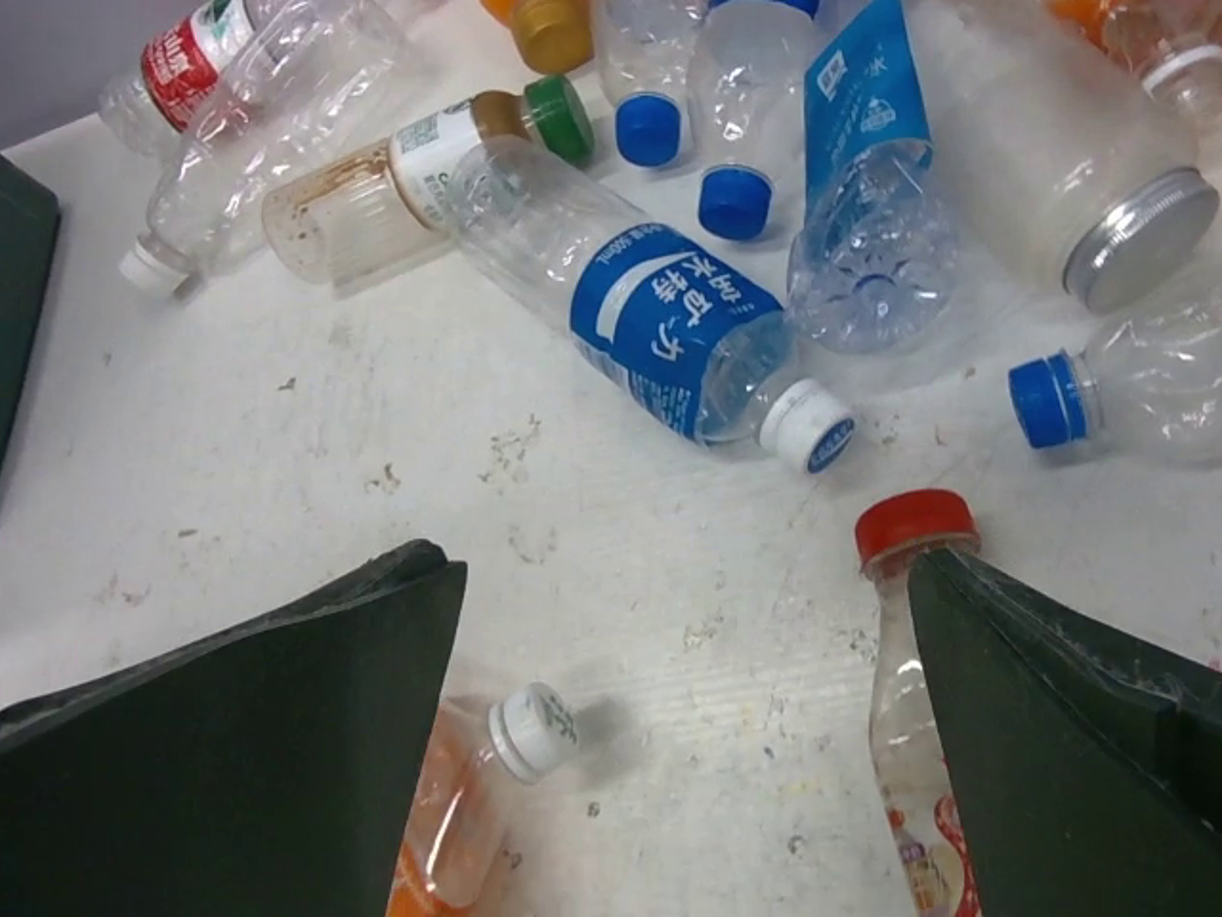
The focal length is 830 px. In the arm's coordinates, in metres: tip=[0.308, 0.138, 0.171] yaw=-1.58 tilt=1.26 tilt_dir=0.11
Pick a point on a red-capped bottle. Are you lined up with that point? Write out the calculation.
Red-capped bottle: at (902, 688)
Where the gripper would land if lowered straight down: (848, 669)
Gap right in the picture ≈ 0.022 m
Gap up in the picture ≈ -0.011 m
Picture right, in the arm's axes = (cos(yaw), sin(yaw)) = (cos(-1.58), sin(-1.58)) = (-0.009, -1.000)
Picture up, in the arm's axes = (-sin(yaw), cos(yaw)) = (1.000, -0.009)
Move = gap right * picture right + gap up * picture up = 0.022 * (-0.009, -1.000) + (-0.011) * (1.000, -0.009) = (-0.011, -0.022) m
New position = tip + move = (0.308, 0.138) + (-0.011, -0.022) = (0.297, 0.116) m
Length of the move = sqrt((-0.011)^2 + (-0.022)^2) = 0.025 m
Lined up (within 0.02 m)? 0.025 >= 0.02, so no
